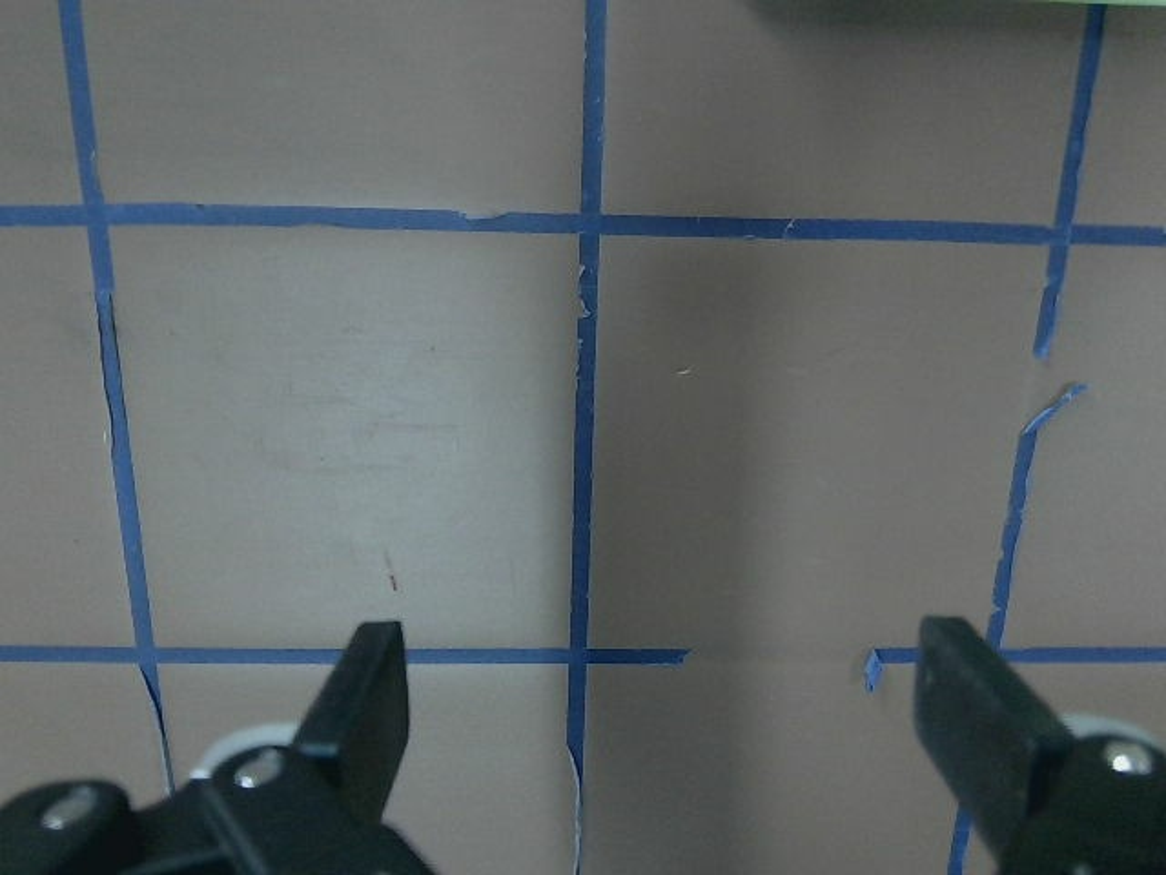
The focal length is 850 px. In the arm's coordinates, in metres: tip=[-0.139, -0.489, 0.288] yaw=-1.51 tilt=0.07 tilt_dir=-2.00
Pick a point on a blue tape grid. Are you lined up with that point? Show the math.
Blue tape grid: at (587, 365)
Where the gripper would land: (599, 378)
Offset right in the picture ≈ -0.007 m
Offset up in the picture ≈ 0.007 m
Picture right, in the arm's axes = (cos(yaw), sin(yaw)) = (cos(-1.51), sin(-1.51)) = (0.061, -0.998)
Picture up, in the arm's axes = (-sin(yaw), cos(yaw)) = (0.998, 0.061)
Move = offset right · picture right + offset up · picture up = -0.007 · (0.061, -0.998) + 0.007 · (0.998, 0.061) = (0.007, 0.007) m
Target = tip + move = (-0.139, -0.489) + (0.007, 0.007) = (-0.132, -0.482) m
Length of the move = √(0.007² + 0.007²) = 0.010 m
Lined up (within 0.02 m)? 0.010 < 0.02, so yes
